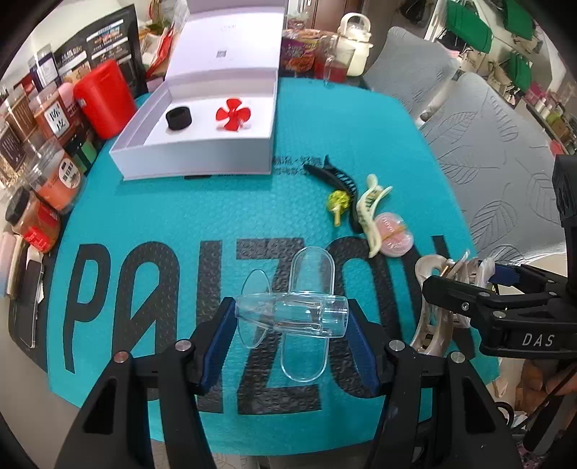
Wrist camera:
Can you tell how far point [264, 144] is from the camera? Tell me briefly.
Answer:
Approximately 22.5 cm.
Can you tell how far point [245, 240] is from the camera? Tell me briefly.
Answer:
Approximately 22.7 cm.
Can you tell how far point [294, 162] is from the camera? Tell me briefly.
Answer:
Approximately 28.0 cm.
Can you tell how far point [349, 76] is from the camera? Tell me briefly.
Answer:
Approximately 46.3 cm.
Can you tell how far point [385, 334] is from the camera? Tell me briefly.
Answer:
Approximately 8.2 cm.
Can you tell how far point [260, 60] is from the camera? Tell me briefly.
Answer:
Approximately 29.8 cm.
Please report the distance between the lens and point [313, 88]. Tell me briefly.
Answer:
Close to 36.7 cm.
